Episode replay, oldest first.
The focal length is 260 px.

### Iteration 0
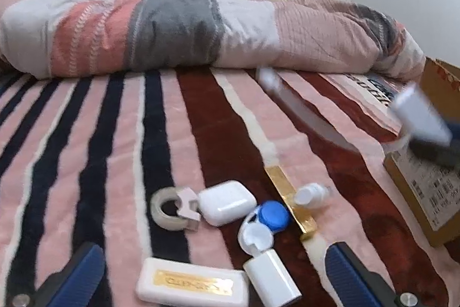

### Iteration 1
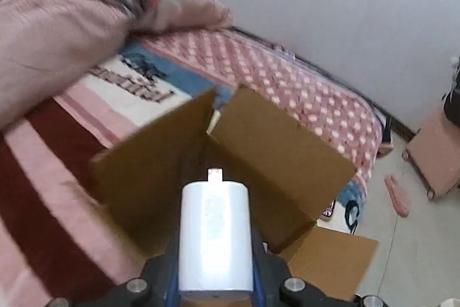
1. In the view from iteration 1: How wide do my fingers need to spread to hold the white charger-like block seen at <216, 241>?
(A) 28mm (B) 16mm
A
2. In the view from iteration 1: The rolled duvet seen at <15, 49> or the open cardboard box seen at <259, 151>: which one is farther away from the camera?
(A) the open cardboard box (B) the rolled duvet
B
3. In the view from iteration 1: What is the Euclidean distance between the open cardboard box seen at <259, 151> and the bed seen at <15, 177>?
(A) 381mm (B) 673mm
A
